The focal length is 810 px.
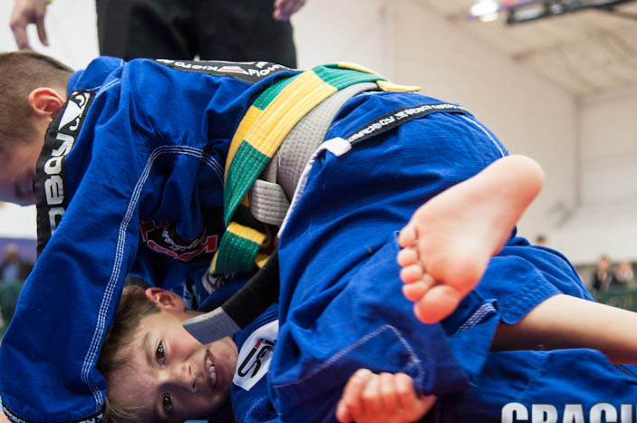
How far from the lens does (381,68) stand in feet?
48.5

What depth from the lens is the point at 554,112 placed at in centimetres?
1785

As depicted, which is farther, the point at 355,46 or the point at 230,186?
the point at 355,46

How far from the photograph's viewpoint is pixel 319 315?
3.69ft

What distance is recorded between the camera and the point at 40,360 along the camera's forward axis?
4.64 ft

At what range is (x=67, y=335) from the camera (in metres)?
1.39

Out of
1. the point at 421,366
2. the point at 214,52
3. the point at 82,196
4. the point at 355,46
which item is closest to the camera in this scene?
the point at 421,366

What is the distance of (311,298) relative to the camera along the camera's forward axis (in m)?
1.13

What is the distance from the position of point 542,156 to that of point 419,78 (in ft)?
12.9

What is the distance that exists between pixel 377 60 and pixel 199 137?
13527 millimetres

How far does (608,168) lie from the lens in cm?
1785

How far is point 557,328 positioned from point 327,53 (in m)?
12.9

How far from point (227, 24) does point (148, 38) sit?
0.67 feet

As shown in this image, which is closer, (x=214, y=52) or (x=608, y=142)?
(x=214, y=52)

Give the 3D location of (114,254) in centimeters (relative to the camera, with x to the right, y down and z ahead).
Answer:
(-35, 7, 138)

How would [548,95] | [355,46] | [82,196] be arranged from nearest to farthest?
[82,196] → [355,46] → [548,95]

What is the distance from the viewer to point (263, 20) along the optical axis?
6.97 feet

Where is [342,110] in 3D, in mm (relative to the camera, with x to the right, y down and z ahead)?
(42, -171, 1364)

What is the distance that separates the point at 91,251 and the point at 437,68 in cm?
1491

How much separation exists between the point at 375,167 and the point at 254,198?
27 centimetres

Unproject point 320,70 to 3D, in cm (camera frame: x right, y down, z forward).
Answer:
(0, -26, 148)

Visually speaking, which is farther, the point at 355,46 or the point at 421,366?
the point at 355,46

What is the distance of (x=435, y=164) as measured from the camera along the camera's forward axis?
122 cm
